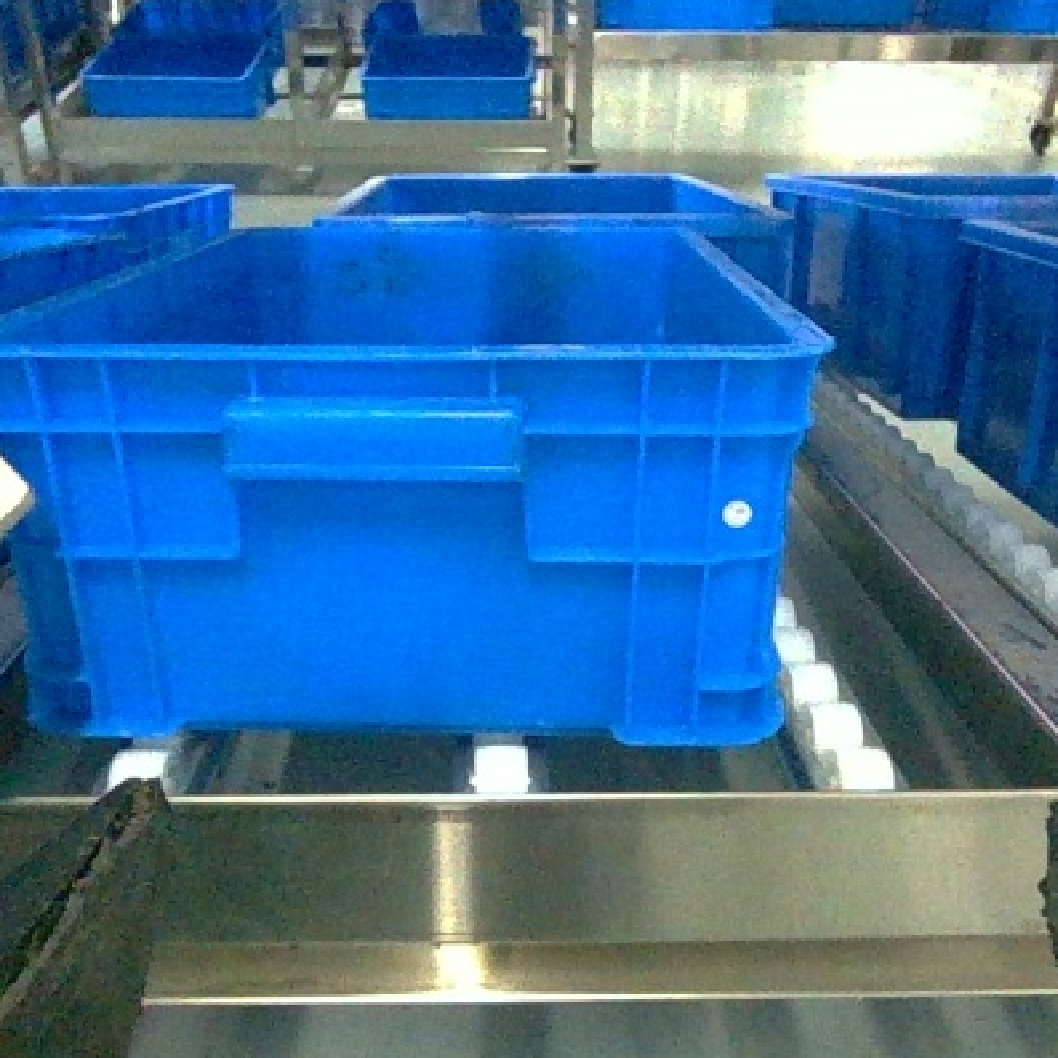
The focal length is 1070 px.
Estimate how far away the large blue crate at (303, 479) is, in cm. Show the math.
Actual size ≈ 28.0 cm
Edge pixels: (30, 479), (790, 479)
Size in pixels = 790 − 30 = 760 px
Distance from the camera = focal length × actual size ÷ size in pixels = 1070 × 28.0 ÷ 760 = 39.4 cm
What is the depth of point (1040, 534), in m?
0.745
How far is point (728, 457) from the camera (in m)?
0.385
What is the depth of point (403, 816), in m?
0.372
